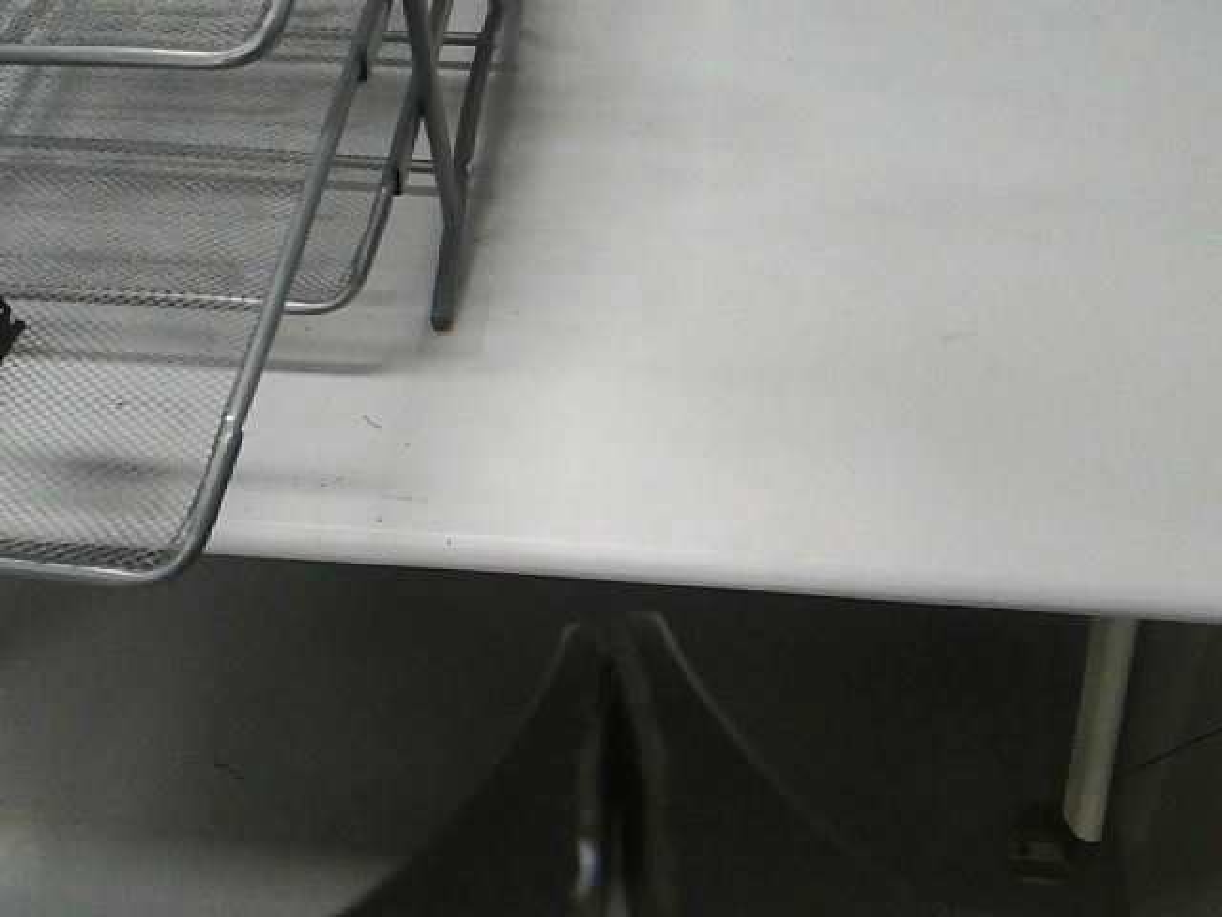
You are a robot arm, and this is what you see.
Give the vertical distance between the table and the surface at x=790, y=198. 0 mm
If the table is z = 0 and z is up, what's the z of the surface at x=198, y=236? 15 mm
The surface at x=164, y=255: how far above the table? 15 mm
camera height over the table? 367 mm
